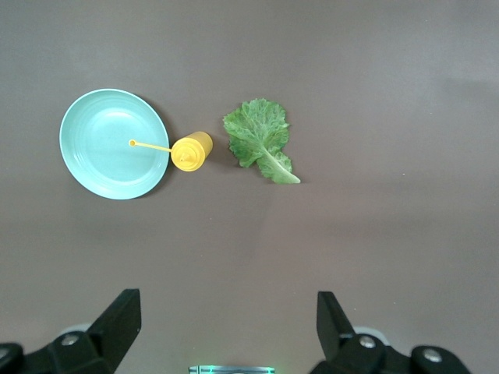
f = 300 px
wrist-cam end effector alignment to the lettuce seen at column 257, row 137: Right by 2.5 centimetres / up by 10.6 centimetres
the lettuce seen at column 257, row 137 camera depth: 53.7 centimetres
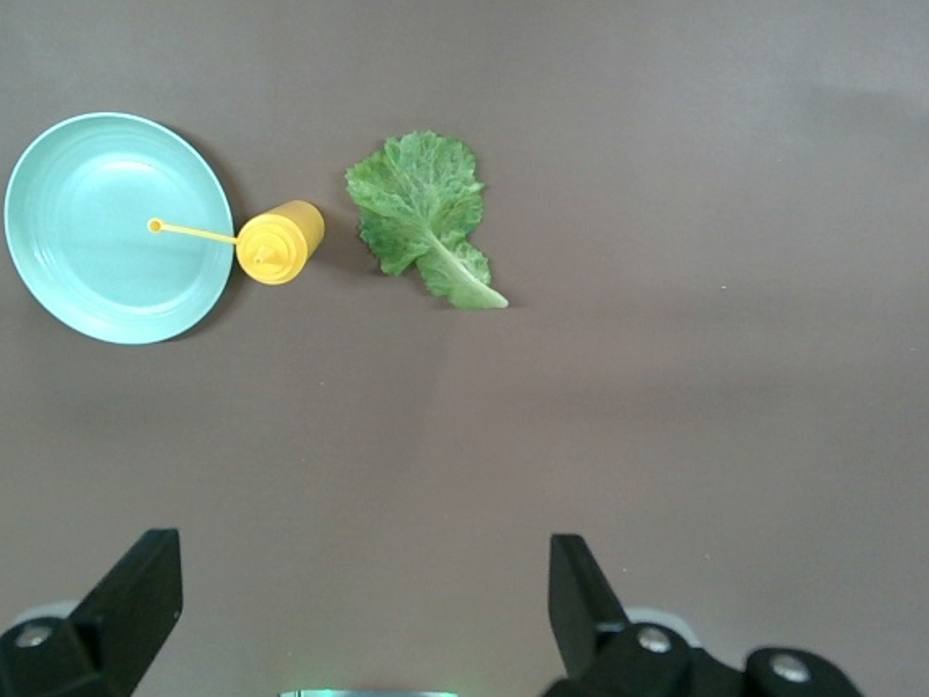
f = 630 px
wrist-cam end effector alignment to the leaf: Right by 2.4 centimetres / up by 10.2 centimetres
the leaf camera depth: 53.7 centimetres
